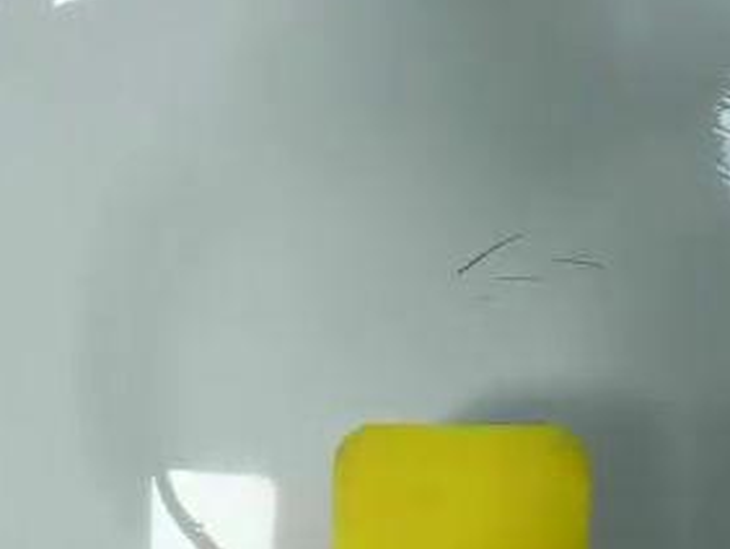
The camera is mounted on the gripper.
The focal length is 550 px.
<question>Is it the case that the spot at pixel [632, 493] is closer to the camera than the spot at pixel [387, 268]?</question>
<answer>Yep.</answer>
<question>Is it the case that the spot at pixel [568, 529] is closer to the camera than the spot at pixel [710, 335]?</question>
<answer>Yep.</answer>
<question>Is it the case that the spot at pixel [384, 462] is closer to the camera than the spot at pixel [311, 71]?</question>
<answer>Yep.</answer>
